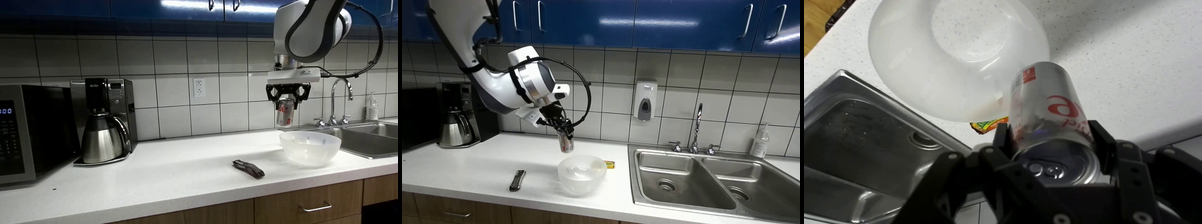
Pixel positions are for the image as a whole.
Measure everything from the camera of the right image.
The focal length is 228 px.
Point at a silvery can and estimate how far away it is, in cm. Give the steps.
Position in the image: (1046, 99)
Edge pixels: (1012, 135), (1085, 117)
Apparent size = sqrt((1085 - 1012)^2 + (135 - 117)^2) = 75 px
Physical size ≈ 4.9 cm
Depth = focal length * physical size / apparent size = 228 * 4.9 / 75 = 14.9 cm
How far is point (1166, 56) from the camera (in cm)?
36.5
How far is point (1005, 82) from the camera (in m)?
0.350
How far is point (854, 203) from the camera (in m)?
0.869
